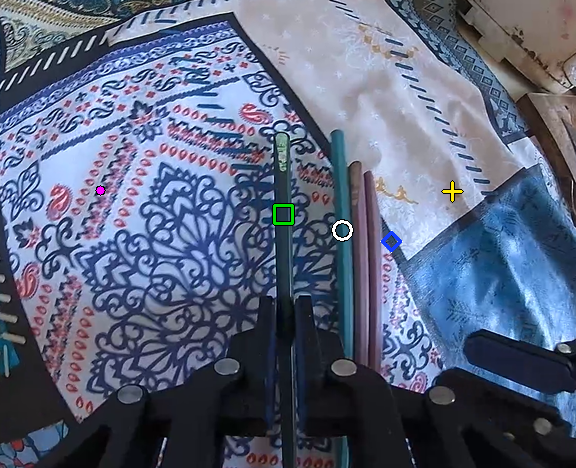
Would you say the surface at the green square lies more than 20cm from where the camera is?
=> no
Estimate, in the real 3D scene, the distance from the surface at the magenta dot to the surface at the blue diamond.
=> The 3D distance between the surface at the magenta dot and the surface at the blue diamond comes to 14.2cm.
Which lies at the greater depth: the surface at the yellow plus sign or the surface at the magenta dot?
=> Looking at the surface at the yellow plus sign and the surface at the magenta dot, the one further back is the surface at the yellow plus sign.
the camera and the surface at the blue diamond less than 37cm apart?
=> yes
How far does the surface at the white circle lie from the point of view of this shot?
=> The surface at the white circle lies at roughly 13.7cm from the camera.
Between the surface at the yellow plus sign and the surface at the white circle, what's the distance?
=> The surface at the white circle lies at a distance from the surface at the yellow plus sign of about 8.8cm.
